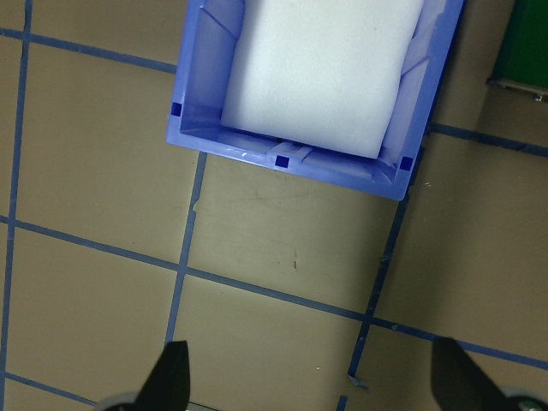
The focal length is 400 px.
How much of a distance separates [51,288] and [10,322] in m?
0.091

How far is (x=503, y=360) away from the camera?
0.462 m

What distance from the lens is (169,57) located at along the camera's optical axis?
44.8cm

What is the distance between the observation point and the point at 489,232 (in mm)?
436

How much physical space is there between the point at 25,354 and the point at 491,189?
649 mm

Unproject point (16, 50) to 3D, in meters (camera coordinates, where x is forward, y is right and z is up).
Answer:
(0.473, -0.313, 0.187)

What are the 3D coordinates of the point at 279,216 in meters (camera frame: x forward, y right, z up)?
(0.467, 0.003, -0.012)

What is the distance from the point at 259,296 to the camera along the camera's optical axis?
491 millimetres

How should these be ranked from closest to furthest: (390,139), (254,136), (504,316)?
(390,139) → (254,136) → (504,316)

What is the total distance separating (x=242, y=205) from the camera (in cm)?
47.0

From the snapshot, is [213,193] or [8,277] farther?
[8,277]

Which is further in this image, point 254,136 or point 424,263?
point 424,263

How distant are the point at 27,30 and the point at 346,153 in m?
0.401

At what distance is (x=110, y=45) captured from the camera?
456 mm

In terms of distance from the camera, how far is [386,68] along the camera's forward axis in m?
0.390

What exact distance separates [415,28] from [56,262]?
51.3 centimetres

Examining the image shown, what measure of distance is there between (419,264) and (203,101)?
296 millimetres

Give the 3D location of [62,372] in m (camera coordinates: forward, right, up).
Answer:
(0.560, -0.304, -0.237)

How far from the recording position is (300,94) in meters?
0.407

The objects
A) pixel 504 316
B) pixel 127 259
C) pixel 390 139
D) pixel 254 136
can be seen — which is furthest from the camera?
pixel 127 259

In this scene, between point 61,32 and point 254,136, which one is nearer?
point 254,136

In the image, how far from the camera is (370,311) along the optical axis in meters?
0.474

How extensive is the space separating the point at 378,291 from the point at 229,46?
0.317m
